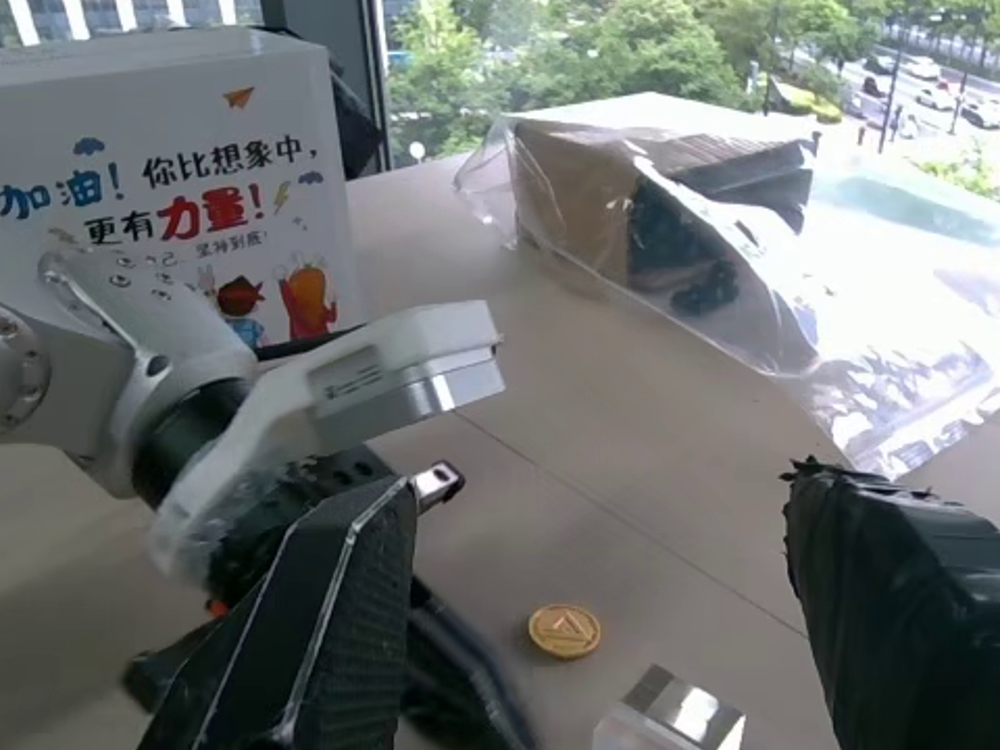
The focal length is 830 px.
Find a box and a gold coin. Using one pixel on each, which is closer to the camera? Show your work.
Box: at (180, 146), depth ≈ 33.8 cm
Gold coin: at (567, 632), depth ≈ 26.1 cm
Compare the depths: 26.1 < 33.8
Closer: gold coin
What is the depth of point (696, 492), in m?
0.322
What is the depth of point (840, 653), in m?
0.083
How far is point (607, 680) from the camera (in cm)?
24.6
